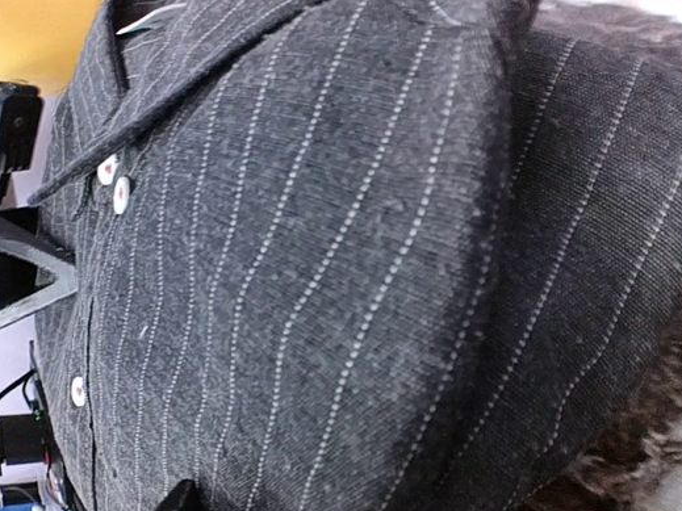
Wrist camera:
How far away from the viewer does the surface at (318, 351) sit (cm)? 6.7 cm
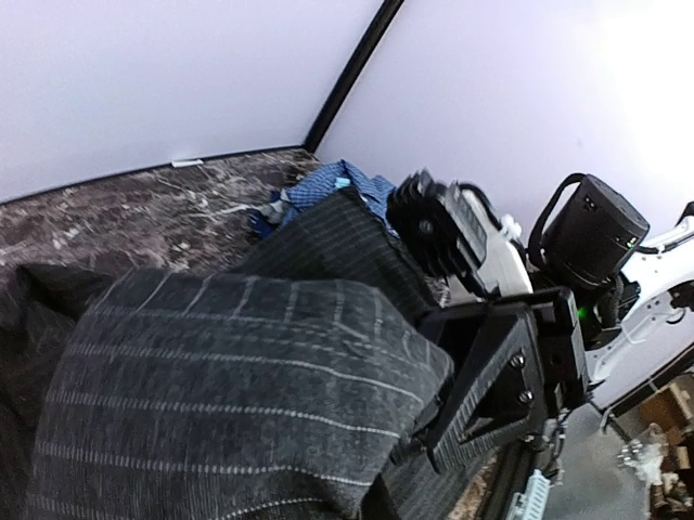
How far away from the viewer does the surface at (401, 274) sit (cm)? 52.0 cm
